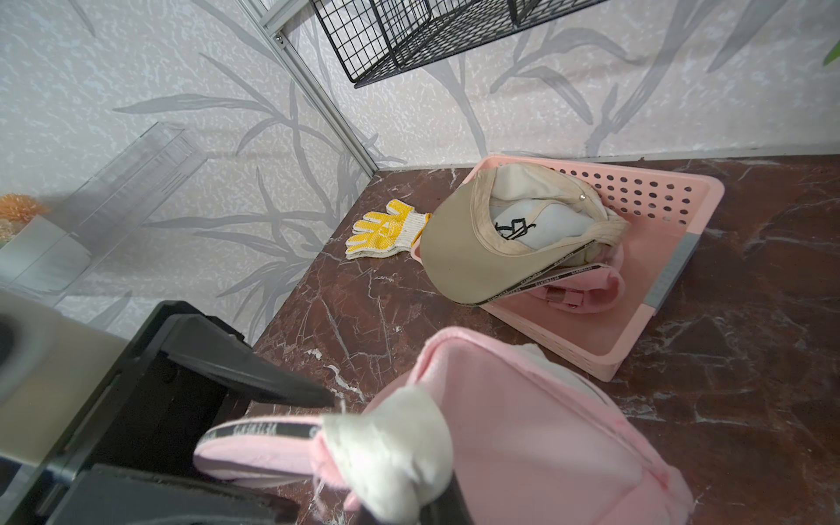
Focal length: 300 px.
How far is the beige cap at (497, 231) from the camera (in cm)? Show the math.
True span ~ 23.6 cm
Edge pixels: (422, 262), (596, 192)
Apparent span = sqrt((596 - 422)**2 + (262 - 192)**2) = 188 px
Depth = focal length * true span / apparent span = 300 * 23.6 / 188 = 37.7 cm
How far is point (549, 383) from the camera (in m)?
0.097
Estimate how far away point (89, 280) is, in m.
0.547
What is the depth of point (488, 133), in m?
0.588
